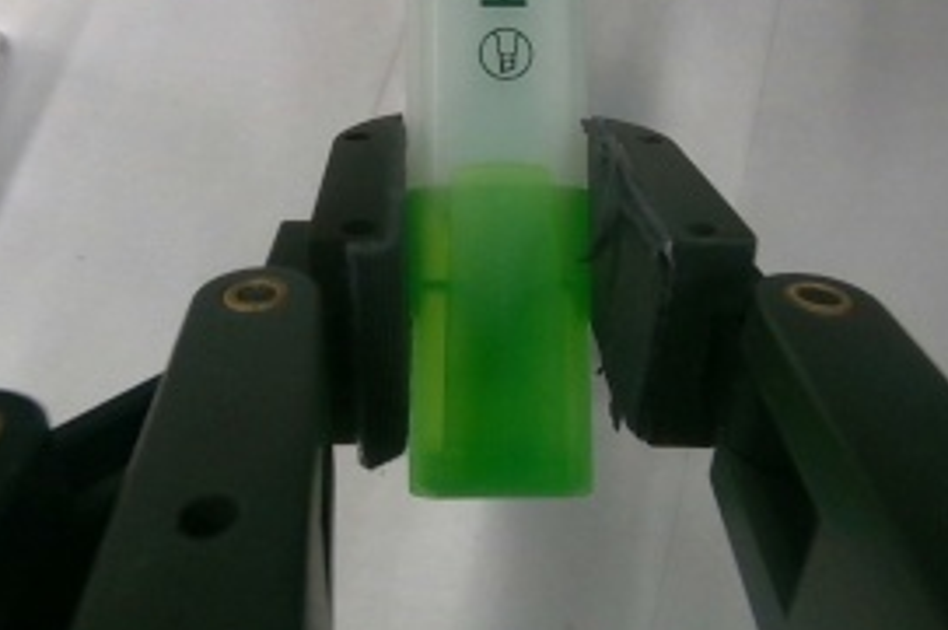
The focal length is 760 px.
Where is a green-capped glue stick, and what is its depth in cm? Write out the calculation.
Position in the image: (498, 201)
Opposite edges: (411, 166), (583, 165)
Span in the image = √((583 − 411)² + (166 − 165)²) = 172 px
Physical span ≈ 2.1 cm
Depth = focal length × physical span ÷ span in the image = 760 × 2.1 ÷ 172 = 9.3 cm
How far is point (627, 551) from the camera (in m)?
0.155
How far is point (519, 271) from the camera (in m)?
0.092
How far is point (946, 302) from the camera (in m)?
0.164
